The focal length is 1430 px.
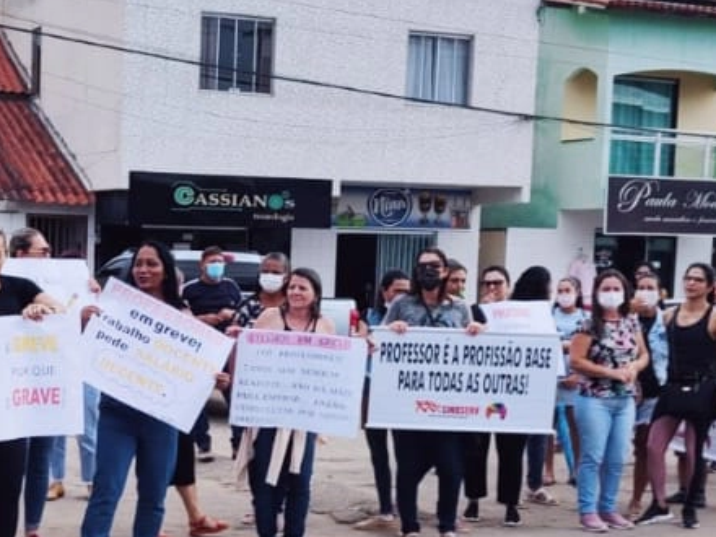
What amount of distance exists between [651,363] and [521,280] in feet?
3.34

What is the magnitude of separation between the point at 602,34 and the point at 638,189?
2.83 m

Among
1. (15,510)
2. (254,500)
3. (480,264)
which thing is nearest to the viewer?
(15,510)

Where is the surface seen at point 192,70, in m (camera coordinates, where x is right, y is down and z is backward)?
(-2.56, -3.07, -22.05)

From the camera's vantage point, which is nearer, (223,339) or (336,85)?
(223,339)

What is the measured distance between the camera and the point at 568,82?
2704 cm

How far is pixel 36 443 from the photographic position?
25.6 feet

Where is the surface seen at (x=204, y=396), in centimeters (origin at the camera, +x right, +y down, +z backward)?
(-82, 68, -761)

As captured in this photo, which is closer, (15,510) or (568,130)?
(15,510)

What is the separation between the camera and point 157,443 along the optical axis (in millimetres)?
7429

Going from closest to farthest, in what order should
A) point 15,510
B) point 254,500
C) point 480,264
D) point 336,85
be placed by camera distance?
point 15,510 < point 254,500 < point 336,85 < point 480,264

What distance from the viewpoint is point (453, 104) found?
2450 centimetres

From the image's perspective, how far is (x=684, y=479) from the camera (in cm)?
1042

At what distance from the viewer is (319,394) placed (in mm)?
8146

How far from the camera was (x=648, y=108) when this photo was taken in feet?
92.7

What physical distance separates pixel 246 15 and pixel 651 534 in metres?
14.4

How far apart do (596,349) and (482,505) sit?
5.22 ft

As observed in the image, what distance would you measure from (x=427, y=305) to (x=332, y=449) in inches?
162

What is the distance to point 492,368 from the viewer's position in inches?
359

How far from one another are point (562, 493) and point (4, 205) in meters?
13.4

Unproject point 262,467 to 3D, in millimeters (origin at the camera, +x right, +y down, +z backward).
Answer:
(-542, 1116, -8135)

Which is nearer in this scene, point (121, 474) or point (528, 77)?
point (121, 474)

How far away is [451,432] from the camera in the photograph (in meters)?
8.86
